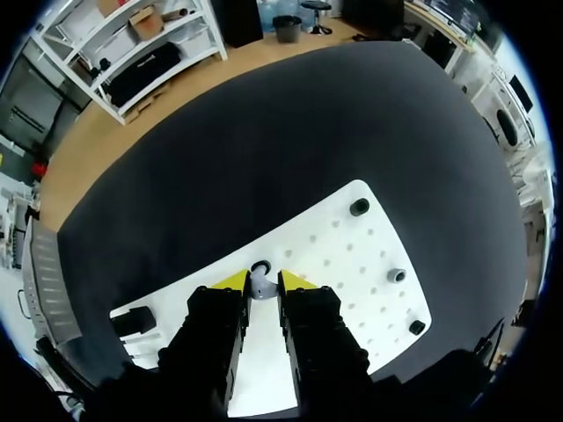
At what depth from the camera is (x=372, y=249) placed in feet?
0.39

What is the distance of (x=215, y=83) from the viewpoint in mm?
1202

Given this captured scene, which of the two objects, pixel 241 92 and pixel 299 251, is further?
pixel 241 92

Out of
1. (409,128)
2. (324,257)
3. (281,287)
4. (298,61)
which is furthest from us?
(298,61)

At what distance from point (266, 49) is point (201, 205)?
1806mm

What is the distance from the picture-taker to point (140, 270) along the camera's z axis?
141 mm

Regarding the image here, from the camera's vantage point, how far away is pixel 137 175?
16.7 centimetres

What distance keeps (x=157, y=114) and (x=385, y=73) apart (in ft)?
5.31

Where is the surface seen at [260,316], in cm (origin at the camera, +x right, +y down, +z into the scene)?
(-0.7, 8.1, 11.7)

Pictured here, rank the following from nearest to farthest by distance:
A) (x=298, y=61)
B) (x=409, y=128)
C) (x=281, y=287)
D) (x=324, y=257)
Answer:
(x=281, y=287) → (x=324, y=257) → (x=409, y=128) → (x=298, y=61)

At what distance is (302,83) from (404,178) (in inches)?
5.60

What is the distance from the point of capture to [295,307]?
7.7cm

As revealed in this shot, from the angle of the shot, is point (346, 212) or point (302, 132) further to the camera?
point (302, 132)

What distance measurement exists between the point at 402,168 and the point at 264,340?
0.18 m

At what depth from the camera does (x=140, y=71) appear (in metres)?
0.97

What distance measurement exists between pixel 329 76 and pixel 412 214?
17.2cm

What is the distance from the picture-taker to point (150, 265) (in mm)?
141

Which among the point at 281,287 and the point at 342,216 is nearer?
the point at 281,287

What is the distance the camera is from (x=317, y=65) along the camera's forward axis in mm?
177

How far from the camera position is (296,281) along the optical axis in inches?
3.69

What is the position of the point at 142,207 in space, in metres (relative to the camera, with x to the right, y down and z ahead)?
(-0.129, 0.002, 0.156)

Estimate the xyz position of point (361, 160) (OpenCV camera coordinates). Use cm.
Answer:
(7.7, -3.8, 14.3)

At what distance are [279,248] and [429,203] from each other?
0.14 metres
